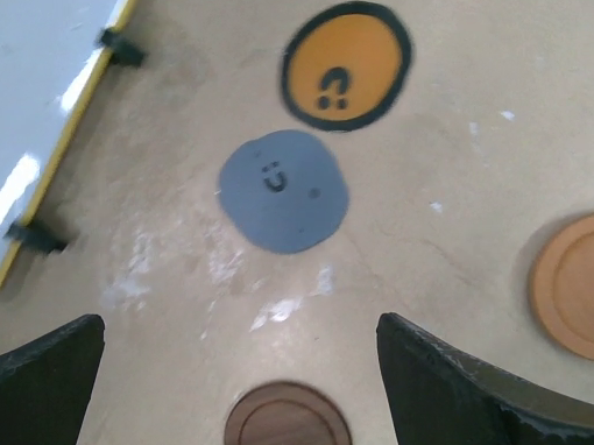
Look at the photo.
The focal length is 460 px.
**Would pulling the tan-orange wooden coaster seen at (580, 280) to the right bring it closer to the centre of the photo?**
no

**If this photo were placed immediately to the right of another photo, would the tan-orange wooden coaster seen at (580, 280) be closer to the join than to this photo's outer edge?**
no

